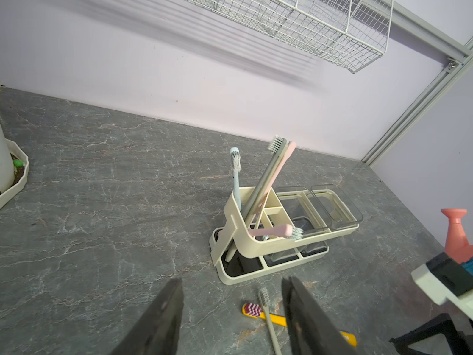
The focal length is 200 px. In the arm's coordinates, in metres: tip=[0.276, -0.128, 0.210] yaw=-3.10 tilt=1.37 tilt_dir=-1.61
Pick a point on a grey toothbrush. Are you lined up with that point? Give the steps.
Grey toothbrush: at (263, 293)
Spot straight below the gripper: below the image
Offset right in the image ≈ 0.124 m
Offset up in the image ≈ 0.088 m
Image right, in the arm's axes = (cos(yaw), sin(yaw)) = (cos(-3.10), sin(-3.10)) = (-0.999, -0.042)
Image up, in the arm's axes = (-sin(yaw), cos(yaw)) = (0.042, -0.999)
Move = offset right × image right + offset up × image up = 0.124 × (-0.999, -0.042) + 0.088 × (0.042, -0.999) = (-0.120, -0.093) m
Target = tip + move = (0.276, -0.128) + (-0.120, -0.093) = (0.156, -0.221) m
Distance to move = √((-0.120)² + (-0.093)²) = 0.152 m
Lined up (within 0.02 m)? 0.152 ≥ 0.02, so no
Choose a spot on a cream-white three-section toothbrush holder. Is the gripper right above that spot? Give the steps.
Cream-white three-section toothbrush holder: at (317, 209)
Spot straight below the gripper: below the image
Offset right in the image ≈ 0.182 m
Offset up in the image ≈ 0.176 m
Image right, in the arm's axes = (cos(yaw), sin(yaw)) = (cos(-3.10), sin(-3.10)) = (-0.999, -0.042)
Image up, in the arm's axes = (-sin(yaw), cos(yaw)) = (0.042, -0.999)
Move = offset right × image right + offset up × image up = 0.182 × (-0.999, -0.042) + 0.176 × (0.042, -0.999) = (-0.174, -0.183) m
Target = tip + move = (0.276, -0.128) + (-0.174, -0.183) = (0.102, -0.311) m
Distance to move = √((-0.174)² + (-0.183)²) = 0.253 m
Lined up (within 0.02 m)? 0.253 ≥ 0.02, so no
